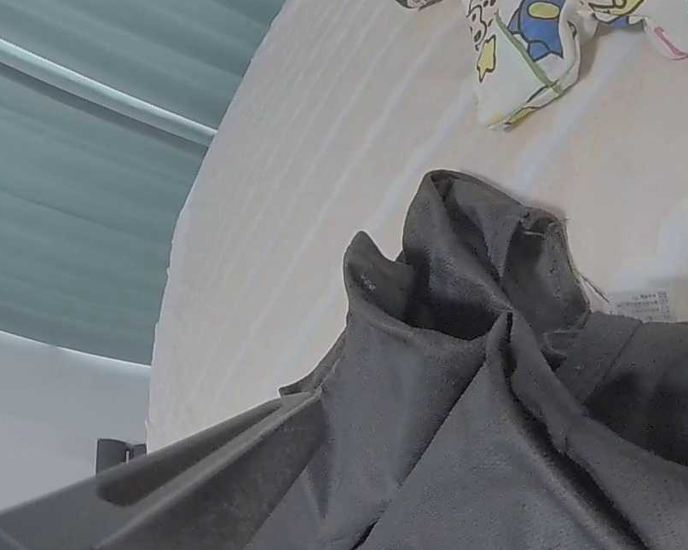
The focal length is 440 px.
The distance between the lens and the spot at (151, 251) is 83 inches.
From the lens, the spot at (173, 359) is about 38 inches away.
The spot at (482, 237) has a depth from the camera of 7 inches.
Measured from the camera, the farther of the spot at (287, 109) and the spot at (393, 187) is the spot at (287, 109).
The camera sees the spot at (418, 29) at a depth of 12 inches.
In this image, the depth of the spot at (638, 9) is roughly 4 inches.
